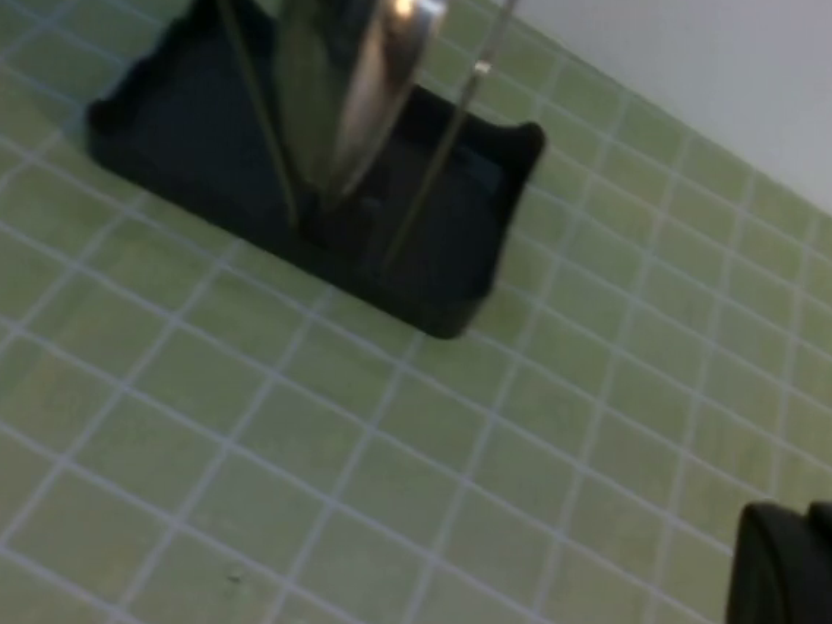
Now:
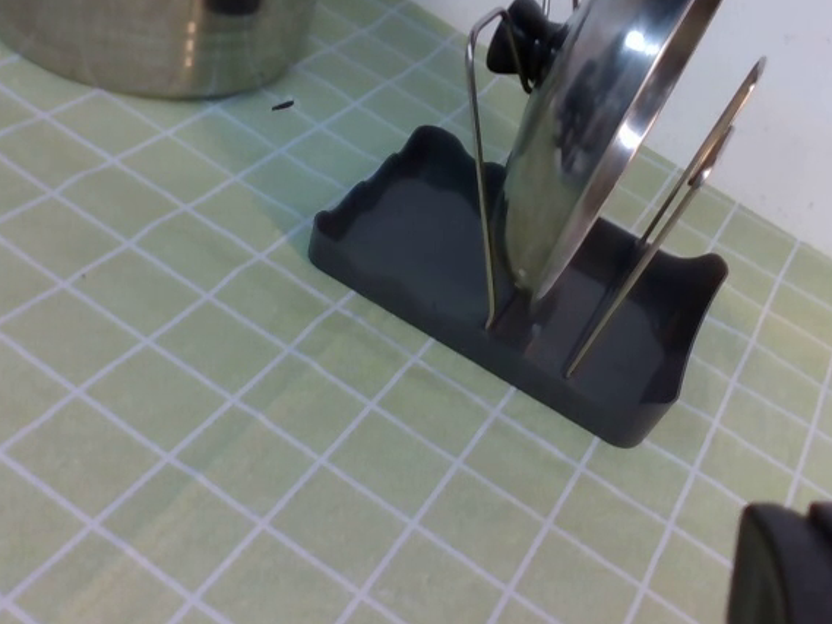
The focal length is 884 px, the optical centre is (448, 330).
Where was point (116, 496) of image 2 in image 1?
out of view
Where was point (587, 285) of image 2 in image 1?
[410, 163]
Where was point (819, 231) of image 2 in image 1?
[649, 84]
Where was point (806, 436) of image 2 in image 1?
[628, 305]
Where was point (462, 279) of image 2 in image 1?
[273, 167]
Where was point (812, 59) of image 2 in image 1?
out of view
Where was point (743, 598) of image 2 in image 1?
on the gripper
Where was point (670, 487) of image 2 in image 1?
[494, 374]
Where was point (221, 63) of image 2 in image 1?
out of view
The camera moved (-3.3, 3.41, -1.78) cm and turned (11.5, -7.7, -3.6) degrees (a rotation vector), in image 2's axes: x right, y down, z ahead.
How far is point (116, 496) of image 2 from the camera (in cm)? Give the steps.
Match in image 1: out of view, so can't triangulate
Depth by eye ≈ 35.1 cm
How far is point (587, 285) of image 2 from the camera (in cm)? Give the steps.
Match in image 1: (410, 163)
Lens distortion: small
With the camera's turn undone = (410, 163) rotated by (-11.5, 7.7, 3.6) degrees = (534, 344)
Shift in y = 344 − 285 = 59 px
Pixels from centre = 344 − 330 = 14 px
Depth = (focal length × move down − pixels from centre × move ahead) ÷ shift = (884 × 3.41 − 14 × (-1.78)) ÷ 59 = (3014.44 − (-24.92)) ÷ 59 = 3039.36 ÷ 59 = 51.5 cm
